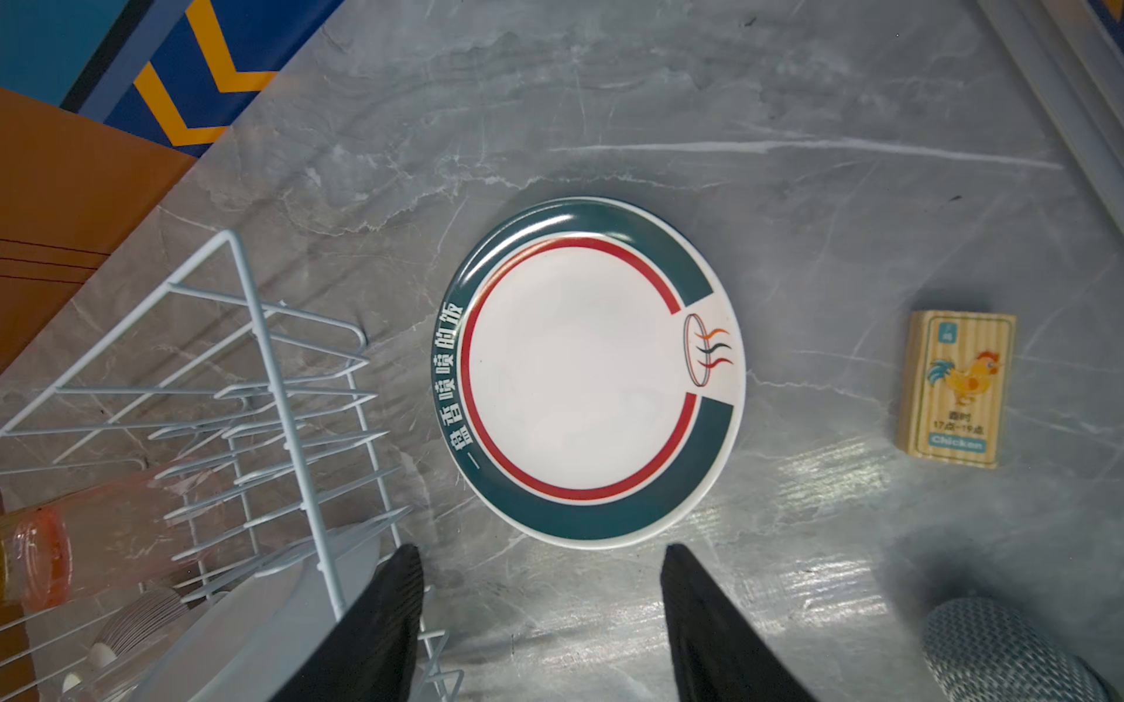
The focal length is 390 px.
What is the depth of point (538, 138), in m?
0.25
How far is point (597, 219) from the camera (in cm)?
21.3
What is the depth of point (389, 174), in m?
0.30
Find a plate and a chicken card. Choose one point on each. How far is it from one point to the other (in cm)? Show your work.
Plate: at (590, 357), depth ≈ 22.8 cm
Chicken card: at (962, 344), depth ≈ 16.4 cm
Offset in the image plane ≈ 14.9 cm
Depth offset = 22.8 - 16.4 = 6.4 cm
Distance = √(offset in the image plane² + depth offset²) = √(14.9² + 6.4²) = 16.2 cm
